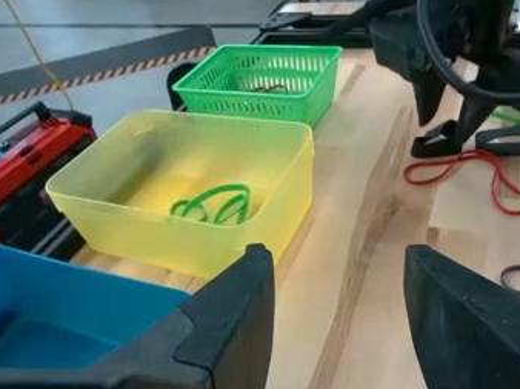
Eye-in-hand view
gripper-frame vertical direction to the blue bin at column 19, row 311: down
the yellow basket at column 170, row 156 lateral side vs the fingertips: left
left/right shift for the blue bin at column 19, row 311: left by 20.8 centimetres
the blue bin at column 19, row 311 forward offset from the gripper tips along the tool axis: 20.3 centimetres
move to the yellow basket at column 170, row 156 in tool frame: left by 13.1 centimetres, down by 8.7 centimetres, forward by 35.8 centimetres
